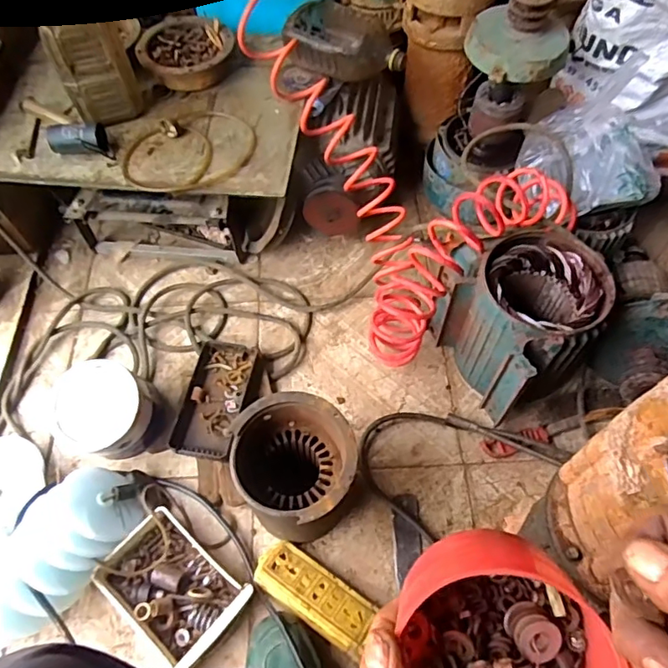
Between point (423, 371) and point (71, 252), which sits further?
point (71, 252)

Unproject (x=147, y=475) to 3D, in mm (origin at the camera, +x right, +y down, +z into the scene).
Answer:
(-265, 202, 758)

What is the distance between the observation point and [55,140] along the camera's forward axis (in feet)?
2.552

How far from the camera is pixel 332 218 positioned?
90.1cm

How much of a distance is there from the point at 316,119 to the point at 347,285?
0.913ft

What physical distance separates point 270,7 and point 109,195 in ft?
1.390

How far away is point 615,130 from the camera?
81.0 cm

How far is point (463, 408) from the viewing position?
0.822 m

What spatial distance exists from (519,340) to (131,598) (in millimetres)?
585

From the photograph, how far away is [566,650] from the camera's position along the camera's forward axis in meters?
0.289

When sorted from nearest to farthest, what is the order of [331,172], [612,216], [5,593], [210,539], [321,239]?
[5,593]
[210,539]
[612,216]
[331,172]
[321,239]

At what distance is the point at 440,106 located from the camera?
101.8cm

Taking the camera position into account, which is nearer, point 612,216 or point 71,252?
point 612,216

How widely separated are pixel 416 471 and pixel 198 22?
80.9cm

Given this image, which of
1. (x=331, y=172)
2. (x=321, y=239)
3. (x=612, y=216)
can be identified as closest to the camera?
(x=612, y=216)

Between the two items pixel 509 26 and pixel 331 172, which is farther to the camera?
pixel 331 172

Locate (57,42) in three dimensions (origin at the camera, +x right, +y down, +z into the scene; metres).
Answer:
(-0.370, -0.390, 0.721)

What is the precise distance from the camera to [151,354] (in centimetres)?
87.2

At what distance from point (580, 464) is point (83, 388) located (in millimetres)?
615

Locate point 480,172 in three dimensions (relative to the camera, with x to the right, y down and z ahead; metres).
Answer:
(0.259, -0.286, 0.946)

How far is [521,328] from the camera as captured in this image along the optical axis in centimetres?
66.5

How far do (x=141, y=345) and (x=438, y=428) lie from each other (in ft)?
1.621

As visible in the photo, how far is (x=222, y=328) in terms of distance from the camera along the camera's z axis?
903 millimetres
